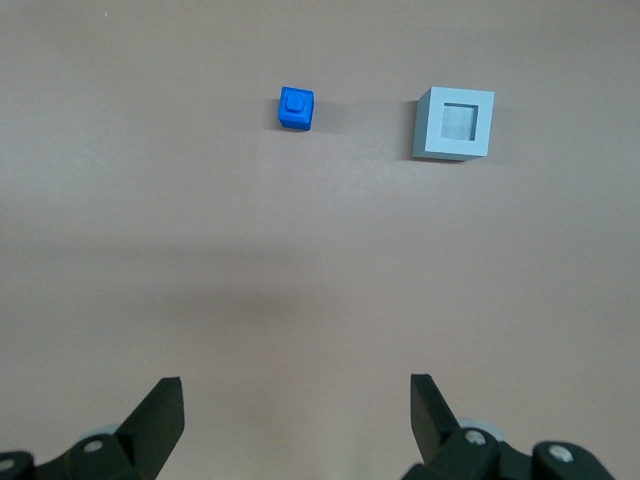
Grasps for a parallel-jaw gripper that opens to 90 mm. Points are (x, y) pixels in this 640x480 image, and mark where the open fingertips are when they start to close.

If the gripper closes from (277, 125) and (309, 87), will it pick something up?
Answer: Yes

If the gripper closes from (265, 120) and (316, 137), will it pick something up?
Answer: No

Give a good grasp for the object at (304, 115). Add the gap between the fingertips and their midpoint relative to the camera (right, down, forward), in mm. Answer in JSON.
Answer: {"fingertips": [[274, 104], [318, 113]], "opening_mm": 67, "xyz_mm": [-42, -196, 572]}

